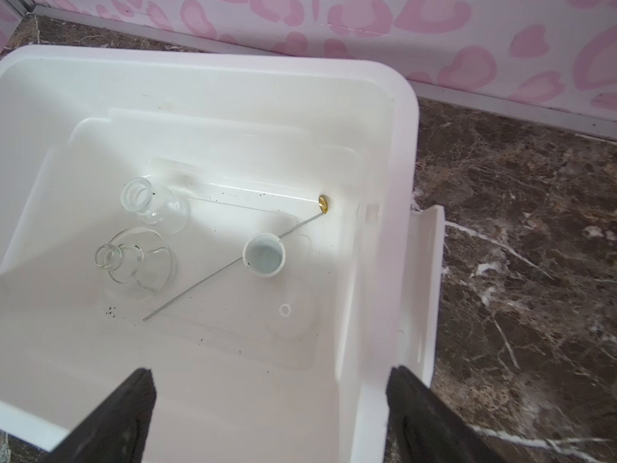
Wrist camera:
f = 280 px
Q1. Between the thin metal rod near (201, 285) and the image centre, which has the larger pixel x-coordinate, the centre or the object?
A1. the centre

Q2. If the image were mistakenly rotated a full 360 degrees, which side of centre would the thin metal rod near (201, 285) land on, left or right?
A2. left

